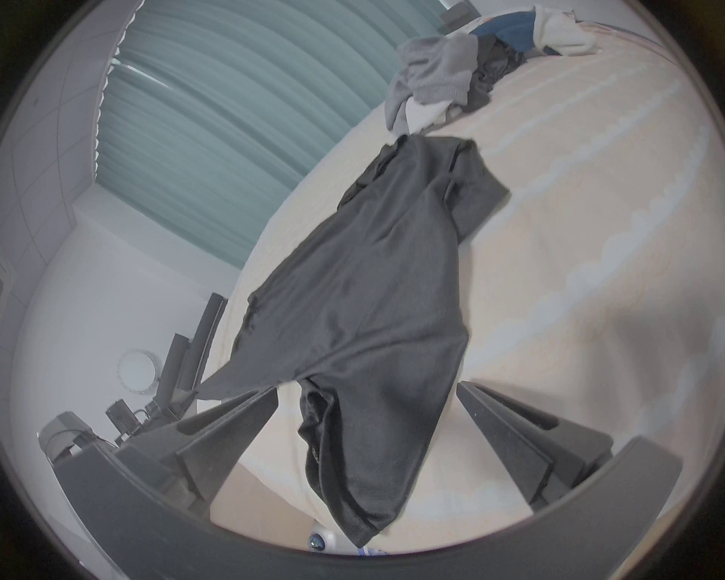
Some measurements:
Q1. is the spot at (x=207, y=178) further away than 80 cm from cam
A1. Yes

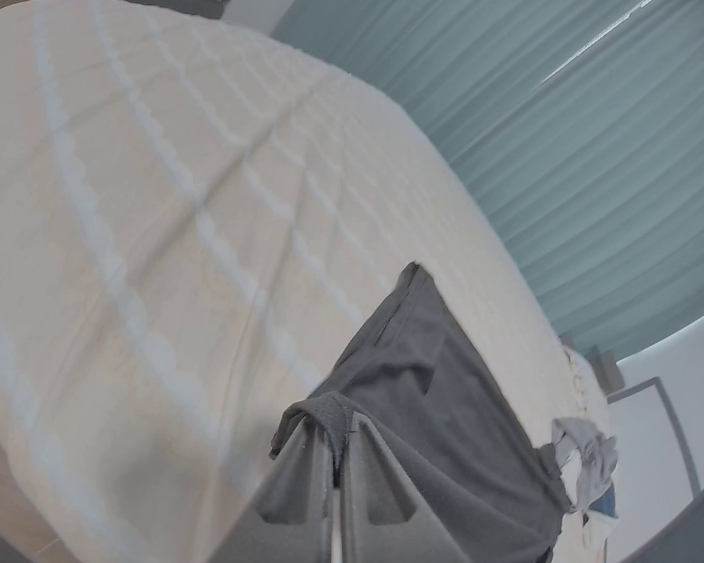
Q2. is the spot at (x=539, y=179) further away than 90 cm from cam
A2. Yes

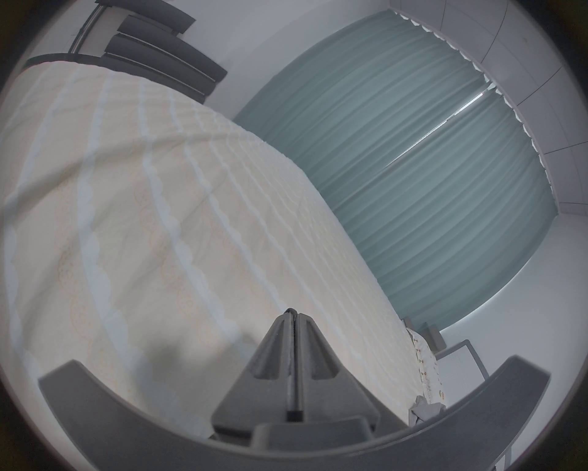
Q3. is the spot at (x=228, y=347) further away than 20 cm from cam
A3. No

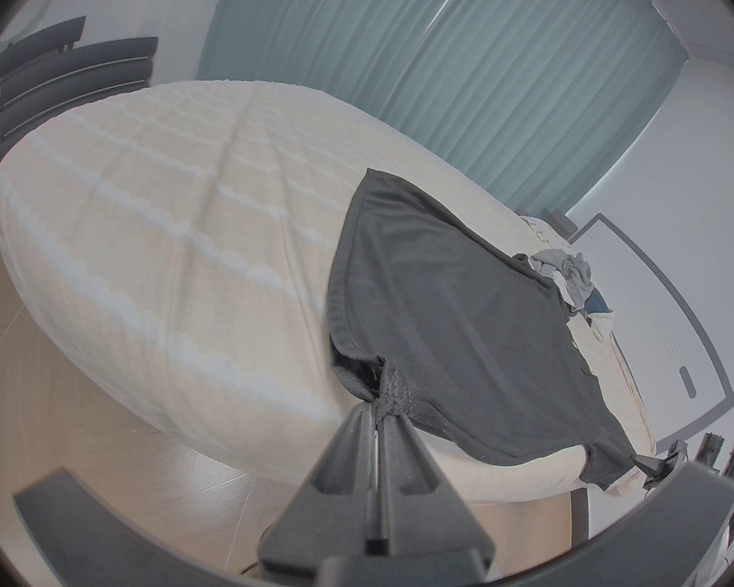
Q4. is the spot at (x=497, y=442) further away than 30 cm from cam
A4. No

